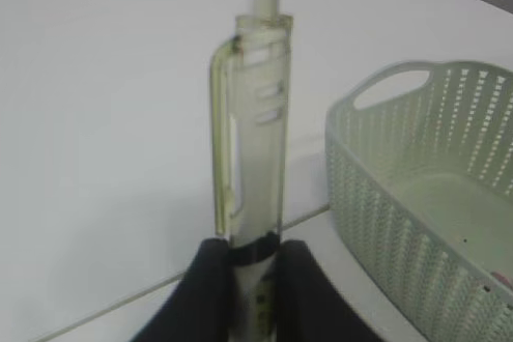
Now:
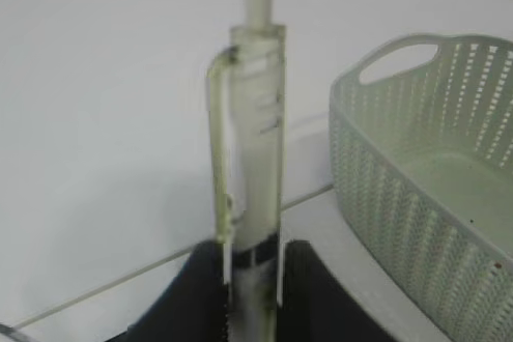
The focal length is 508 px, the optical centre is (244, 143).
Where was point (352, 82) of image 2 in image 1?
[347, 108]
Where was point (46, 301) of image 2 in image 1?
[51, 322]
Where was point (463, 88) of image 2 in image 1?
[455, 111]
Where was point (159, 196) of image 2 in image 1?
[160, 218]
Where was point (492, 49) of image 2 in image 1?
[482, 74]
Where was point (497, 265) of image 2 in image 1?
[486, 289]
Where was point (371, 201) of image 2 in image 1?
[367, 224]
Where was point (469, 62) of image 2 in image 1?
[461, 87]
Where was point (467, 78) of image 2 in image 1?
[459, 101]
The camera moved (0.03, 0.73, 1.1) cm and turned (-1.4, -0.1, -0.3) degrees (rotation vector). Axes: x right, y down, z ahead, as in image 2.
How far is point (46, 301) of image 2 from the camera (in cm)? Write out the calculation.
Match in image 1: (51, 322)
Lens distortion: small
Without the rotation = (51, 322) rotated by (1.4, 0.1, 0.3) degrees = (53, 307)
Parallax in x = 53 − 46 = 7 px, too small to triangulate
Depth by eye ≈ 29.5 cm
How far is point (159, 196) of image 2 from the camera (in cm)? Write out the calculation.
Match in image 1: (160, 218)
Lens distortion: small
Without the rotation = (160, 218) rotated by (1.4, 0.1, 0.3) degrees = (161, 205)
Parallax in y = 205 − 196 = 9 px, too small to triangulate
Depth by eye ≈ 36.0 cm
